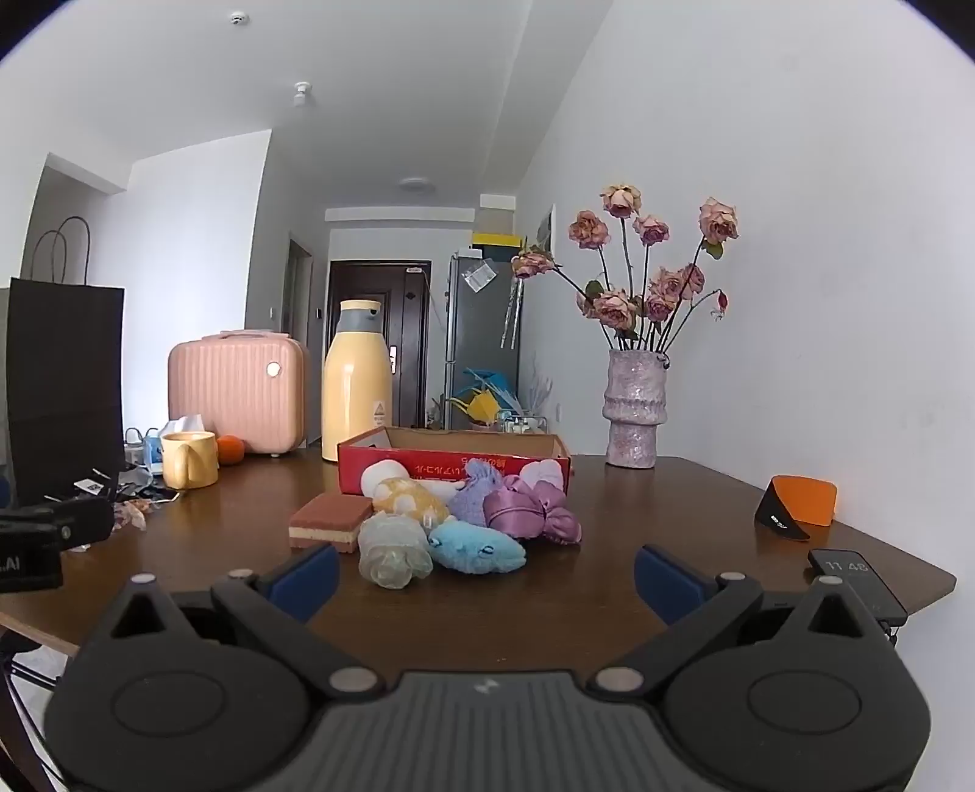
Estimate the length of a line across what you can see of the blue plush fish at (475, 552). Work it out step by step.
True span ≈ 4.4 cm
Edges: (469, 574), (484, 527)
Span in the image = √((484 − 469)² + (574 − 527)²) = 49 px
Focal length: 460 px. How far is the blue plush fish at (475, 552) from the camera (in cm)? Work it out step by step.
Distance from the camera = focal length × true span ÷ span in the image = 460 × 4.4 ÷ 49 = 41.3 cm
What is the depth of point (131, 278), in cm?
250.2
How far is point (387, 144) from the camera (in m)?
2.94
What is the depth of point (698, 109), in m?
0.85
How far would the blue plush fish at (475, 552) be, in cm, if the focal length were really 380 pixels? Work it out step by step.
Distance from the camera = focal length × true span ÷ span in the image = 380 × 4.4 ÷ 49 = 34.1 cm
